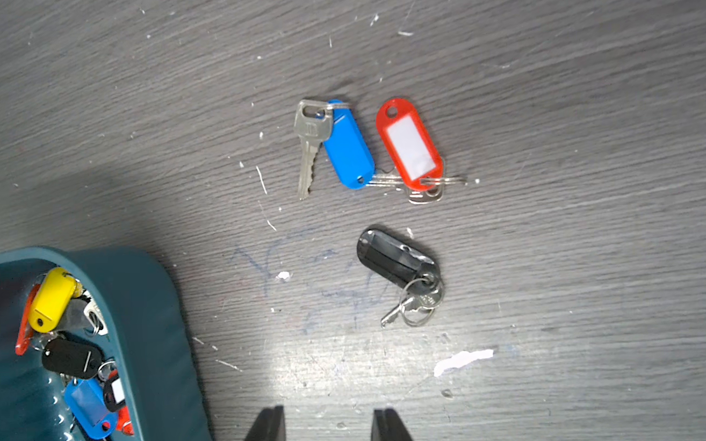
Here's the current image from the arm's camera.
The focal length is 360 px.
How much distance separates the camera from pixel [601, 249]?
18.1 cm
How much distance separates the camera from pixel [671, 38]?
16.4 cm
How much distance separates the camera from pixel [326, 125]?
20.0 cm
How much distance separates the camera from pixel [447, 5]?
18.4 cm
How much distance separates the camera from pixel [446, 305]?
20.3 cm
